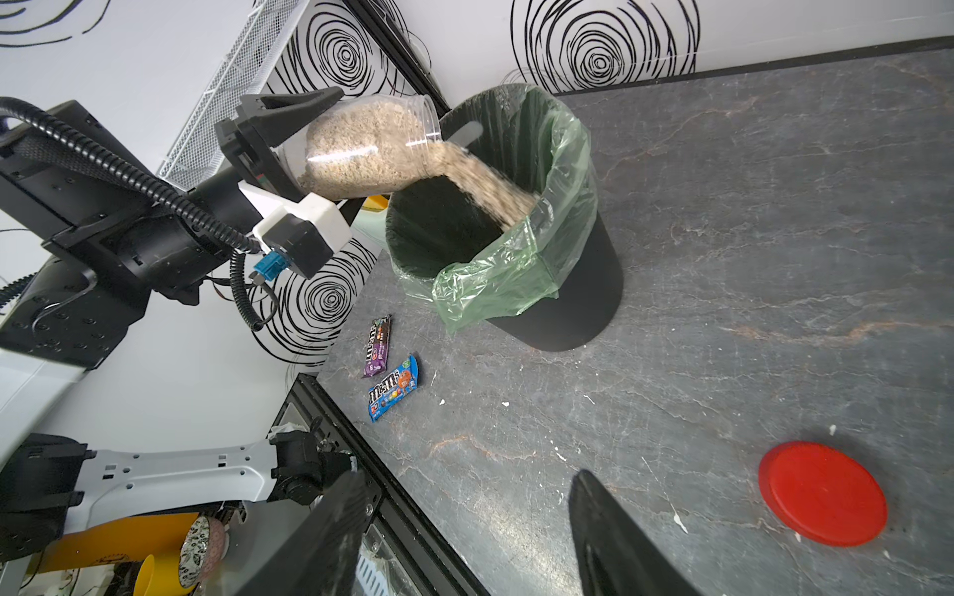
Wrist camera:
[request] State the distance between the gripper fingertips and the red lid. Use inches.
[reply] I estimate 13.2 inches.
